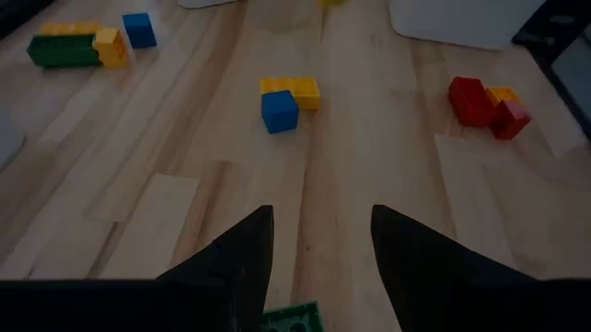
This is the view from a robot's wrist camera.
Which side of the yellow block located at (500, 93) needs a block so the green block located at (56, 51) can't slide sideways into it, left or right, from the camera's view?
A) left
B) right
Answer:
A
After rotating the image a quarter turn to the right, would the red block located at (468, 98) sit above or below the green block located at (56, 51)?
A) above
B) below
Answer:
B
